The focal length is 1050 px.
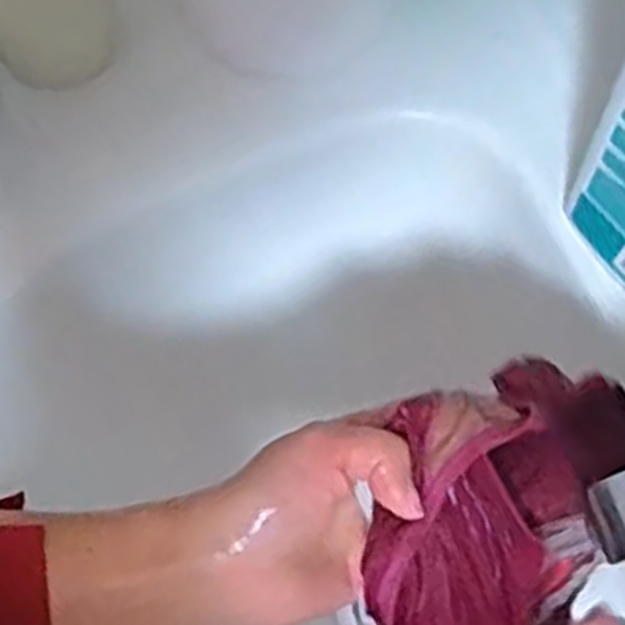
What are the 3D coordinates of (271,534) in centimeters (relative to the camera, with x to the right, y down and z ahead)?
(-1.5, 7.9, 36.6)

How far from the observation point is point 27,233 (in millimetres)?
514

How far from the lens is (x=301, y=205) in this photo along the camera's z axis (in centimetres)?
53.6

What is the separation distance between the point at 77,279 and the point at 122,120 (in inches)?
3.21

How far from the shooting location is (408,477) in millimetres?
372

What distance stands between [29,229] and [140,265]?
0.055m

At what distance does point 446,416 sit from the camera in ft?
1.225

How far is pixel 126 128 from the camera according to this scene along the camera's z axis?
53.2 cm

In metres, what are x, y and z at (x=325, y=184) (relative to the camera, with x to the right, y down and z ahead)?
(0.007, -0.062, 0.533)

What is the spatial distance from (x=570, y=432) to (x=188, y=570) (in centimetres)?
15.3

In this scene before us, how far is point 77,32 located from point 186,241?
11.2 cm

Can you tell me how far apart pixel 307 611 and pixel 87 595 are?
8.3 cm

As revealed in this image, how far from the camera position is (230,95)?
53.1cm

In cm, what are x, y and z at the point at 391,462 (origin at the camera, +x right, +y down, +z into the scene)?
(2.8, 5.3, 37.1)

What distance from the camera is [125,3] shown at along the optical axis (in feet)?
1.757

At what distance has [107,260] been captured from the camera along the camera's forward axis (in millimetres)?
523

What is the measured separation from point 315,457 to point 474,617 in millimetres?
89

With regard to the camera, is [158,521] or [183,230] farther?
[183,230]

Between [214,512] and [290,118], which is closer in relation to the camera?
[214,512]

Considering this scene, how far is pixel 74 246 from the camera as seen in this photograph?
0.515m
